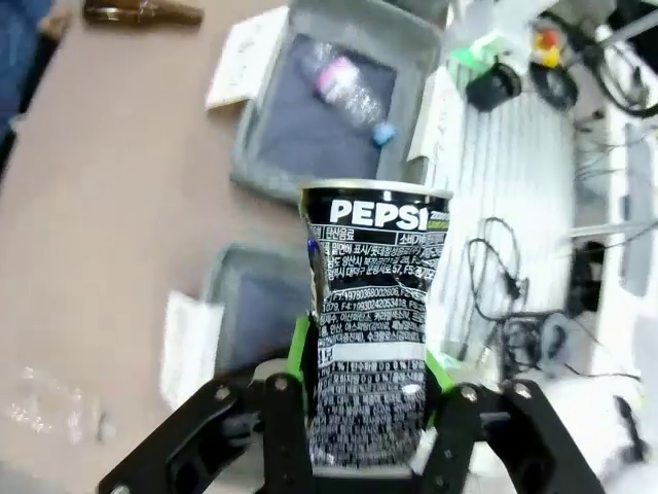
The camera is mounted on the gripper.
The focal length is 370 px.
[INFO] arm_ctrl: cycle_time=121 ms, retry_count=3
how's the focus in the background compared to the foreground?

The background is blurry while the foreground is noticeably sharper.

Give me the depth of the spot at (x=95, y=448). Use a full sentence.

The distance from the camera to the spot at (x=95, y=448) is 0.34 m.

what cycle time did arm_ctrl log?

121 ms

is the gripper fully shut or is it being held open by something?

held open by an object

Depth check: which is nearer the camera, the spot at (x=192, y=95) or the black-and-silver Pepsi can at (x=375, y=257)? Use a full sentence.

From the camera's viewpoint, the closer of the spot at (x=192, y=95) and the black-and-silver Pepsi can at (x=375, y=257) is the black-and-silver Pepsi can at (x=375, y=257).

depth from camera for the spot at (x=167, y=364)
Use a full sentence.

The spot at (x=167, y=364) sits 0.38 m from the camera.

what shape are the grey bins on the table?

They're rectangular, open-topped bins with rounded corners.

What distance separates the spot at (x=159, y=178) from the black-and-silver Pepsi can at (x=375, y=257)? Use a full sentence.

The actual distance between the spot at (x=159, y=178) and the black-and-silver Pepsi can at (x=375, y=257) is close to 0.37 m.

